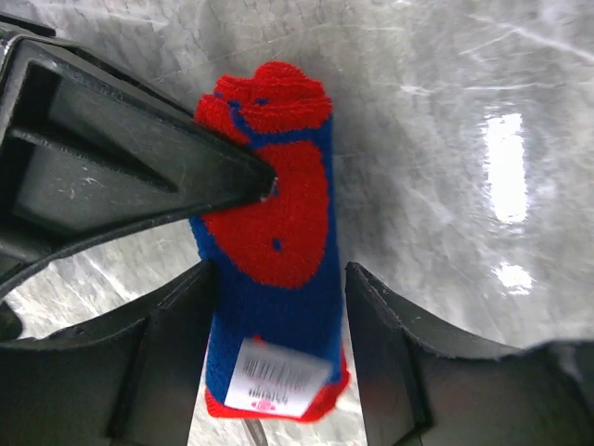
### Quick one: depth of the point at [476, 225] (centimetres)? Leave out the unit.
15.1

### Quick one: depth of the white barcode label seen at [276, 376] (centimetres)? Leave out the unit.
14.3

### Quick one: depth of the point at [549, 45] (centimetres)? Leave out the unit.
12.6

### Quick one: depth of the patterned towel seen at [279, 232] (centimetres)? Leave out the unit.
13.5

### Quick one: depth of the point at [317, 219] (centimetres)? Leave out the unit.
13.6

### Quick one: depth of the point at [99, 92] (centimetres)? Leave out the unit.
10.6

